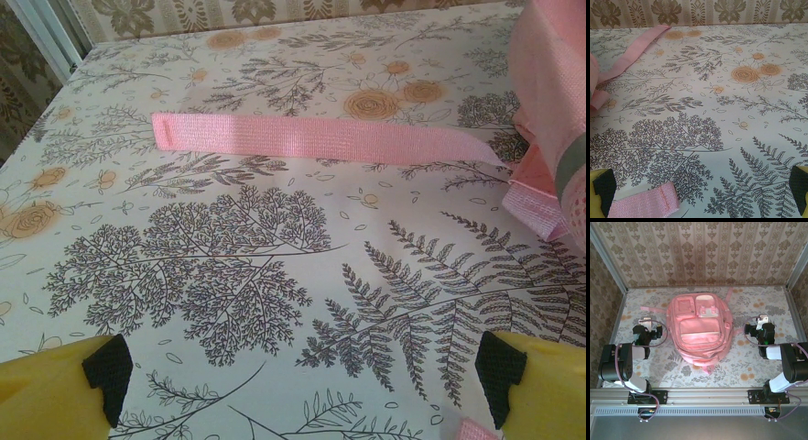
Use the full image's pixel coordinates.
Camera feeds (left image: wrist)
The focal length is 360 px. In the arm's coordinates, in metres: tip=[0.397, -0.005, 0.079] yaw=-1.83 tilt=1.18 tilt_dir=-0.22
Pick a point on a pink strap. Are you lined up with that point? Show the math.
Pink strap: at (321, 137)
Spot straight below the gripper: (317, 411)
Gap right in the picture ≈ 0.010 m
Gap up in the picture ≈ 0.151 m
Picture right, in the arm's axes = (cos(yaw), sin(yaw)) = (cos(-1.83), sin(-1.83)) = (-0.256, -0.967)
Picture up, in the arm's axes = (-sin(yaw), cos(yaw)) = (0.967, -0.256)
Move = gap right × picture right + gap up × picture up = 0.010 × (-0.256, -0.967) + 0.151 × (0.967, -0.256) = (0.143, -0.048) m
Target = tip + move = (0.397, -0.005) + (0.143, -0.048) = (0.540, -0.053) m
Distance to move = √(0.143² + (-0.048)²) = 0.151 m
Lined up (within 0.02 m)? 0.151 ≥ 0.02, so no
